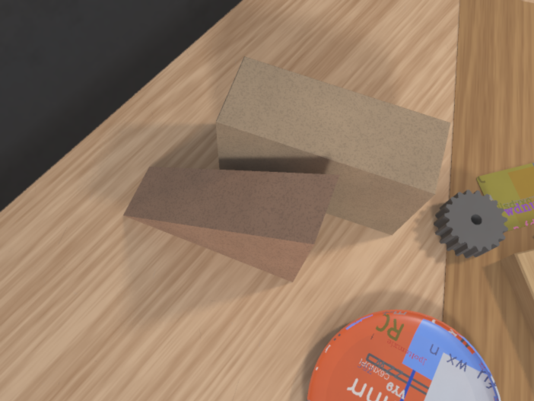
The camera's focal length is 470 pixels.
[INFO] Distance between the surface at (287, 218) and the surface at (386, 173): 3 inches
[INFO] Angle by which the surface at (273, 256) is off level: 90 deg
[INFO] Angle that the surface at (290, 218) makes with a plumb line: 53 deg
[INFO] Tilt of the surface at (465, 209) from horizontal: 0 deg
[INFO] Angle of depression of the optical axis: 68 deg
